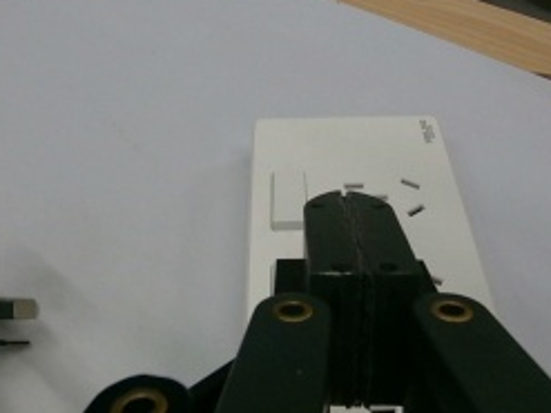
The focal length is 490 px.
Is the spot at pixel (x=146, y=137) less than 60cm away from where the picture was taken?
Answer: Yep
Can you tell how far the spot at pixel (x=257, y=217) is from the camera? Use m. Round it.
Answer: 0.19m
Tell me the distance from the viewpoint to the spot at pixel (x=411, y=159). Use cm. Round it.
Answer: 20cm
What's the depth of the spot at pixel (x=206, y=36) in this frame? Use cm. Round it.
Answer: 31cm
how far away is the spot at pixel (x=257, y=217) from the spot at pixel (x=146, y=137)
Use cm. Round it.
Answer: 10cm
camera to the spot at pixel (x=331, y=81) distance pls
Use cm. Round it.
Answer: 27cm
